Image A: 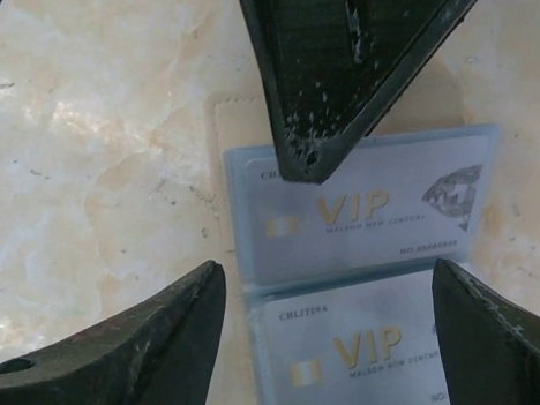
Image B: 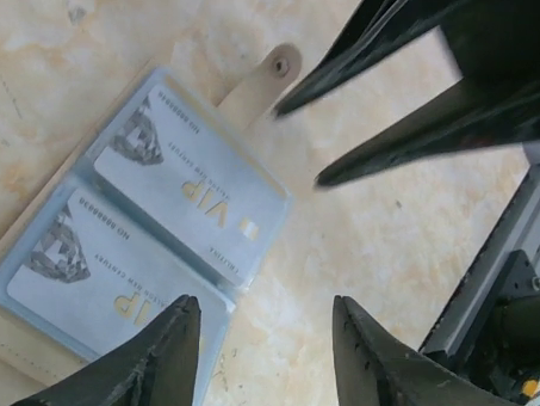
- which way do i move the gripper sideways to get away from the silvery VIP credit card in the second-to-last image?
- left
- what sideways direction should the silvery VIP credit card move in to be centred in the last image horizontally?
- right
